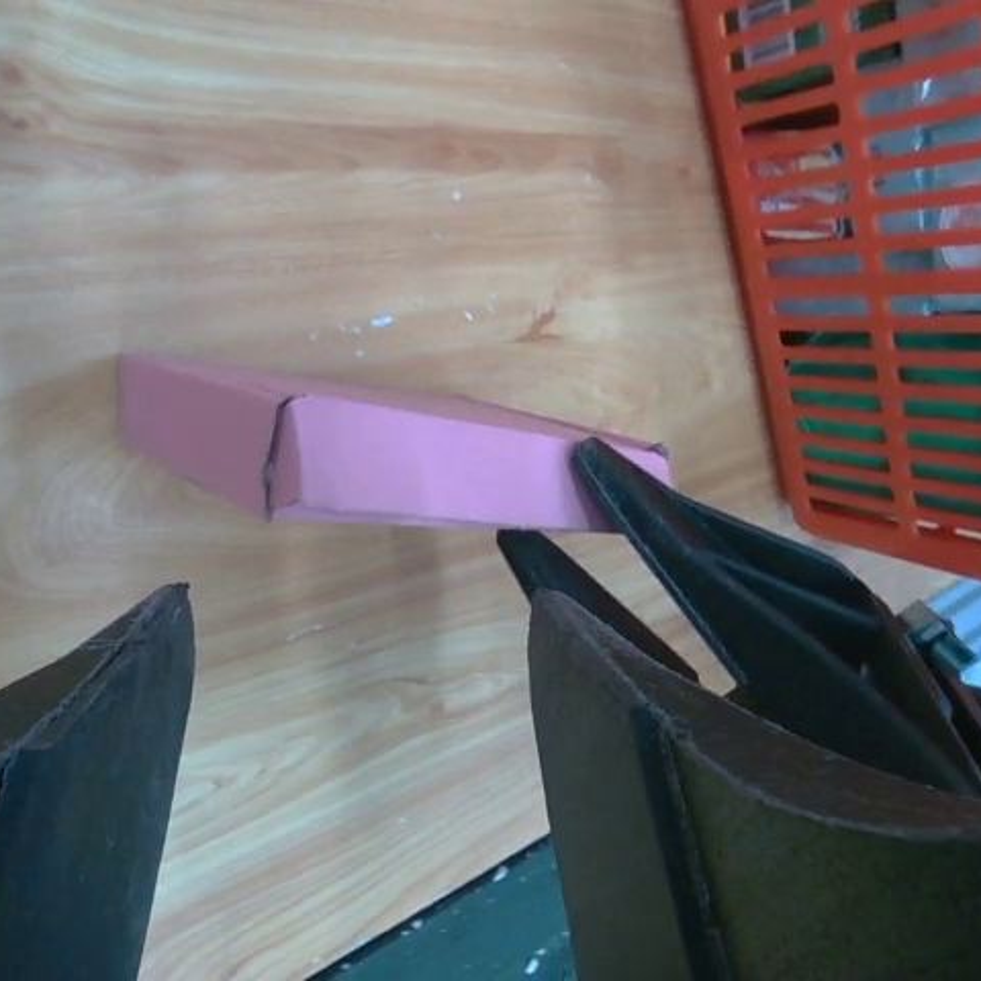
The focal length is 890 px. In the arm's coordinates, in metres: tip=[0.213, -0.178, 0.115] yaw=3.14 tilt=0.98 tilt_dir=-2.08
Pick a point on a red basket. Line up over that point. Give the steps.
Red basket: pixel (967, 142)
Spot straight below the gripper: (116, 532)
Offset right in the image ≈ 0.263 m
Offset up in the image ≈ 0.130 m
Image right, in the arm's axes = (cos(yaw), sin(yaw)) = (cos(3.14), sin(3.14)) = (-1.000, 0.002)
Image up, in the arm's axes = (-sin(yaw), cos(yaw)) = (-0.002, -1.000)
Move = offset right × image right + offset up × image up = 0.263 × (-1.000, 0.002) + 0.130 × (-0.002, -1.000) = (-0.263, -0.129) m
Goal = tip + move = (0.213, -0.178) + (-0.263, -0.129) = (-0.050, -0.307) m
Distance to move = √((-0.263)² + (-0.129)²) = 0.293 m
Lined up before moving (within 0.02 m)? 0.293 ≥ 0.02, so no
